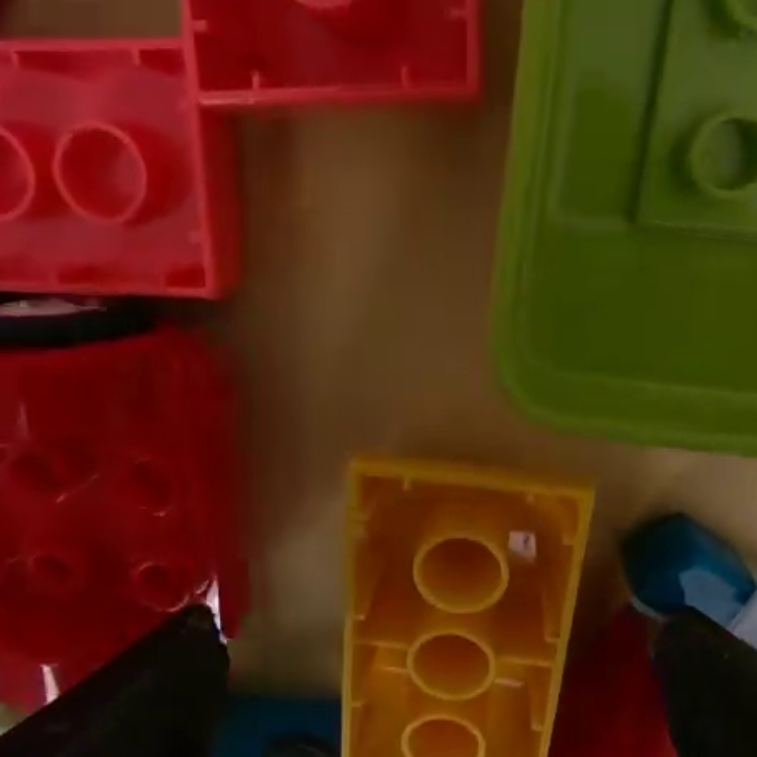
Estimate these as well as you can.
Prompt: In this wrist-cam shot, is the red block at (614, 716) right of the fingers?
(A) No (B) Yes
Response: (B) Yes

